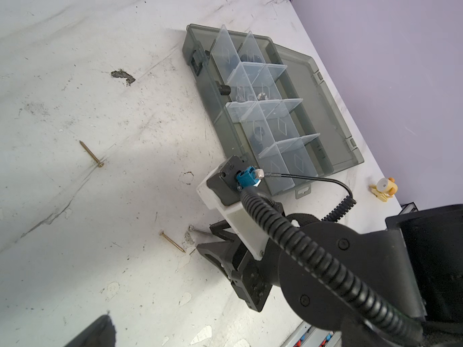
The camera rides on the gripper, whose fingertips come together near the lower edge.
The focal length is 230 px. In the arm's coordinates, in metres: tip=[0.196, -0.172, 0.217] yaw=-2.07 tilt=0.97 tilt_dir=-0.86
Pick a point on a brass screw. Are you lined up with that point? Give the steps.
Brass screw: pixel (100, 164)
Spot straight below the gripper: (146, 318)
Error right in the picture ≈ -0.077 m
Error up in the picture ≈ 0.163 m
Picture right, in the arm's axes = (cos(yaw), sin(yaw)) = (cos(-2.07), sin(-2.07)) = (-0.479, -0.878)
Picture up, in the arm's axes = (-sin(yaw), cos(yaw)) = (0.878, -0.479)
Move = error right * picture right + error up * picture up = -0.077 * (-0.479, -0.878) + 0.163 * (0.878, -0.479) = (0.180, -0.010) m
Goal = tip + move = (0.196, -0.172) + (0.180, -0.010) = (0.376, -0.182) m
Distance to move = sqrt(0.180^2 + (-0.010)^2) = 0.180 m
Lined up (within 0.02 m)? 0.180 >= 0.02, so no
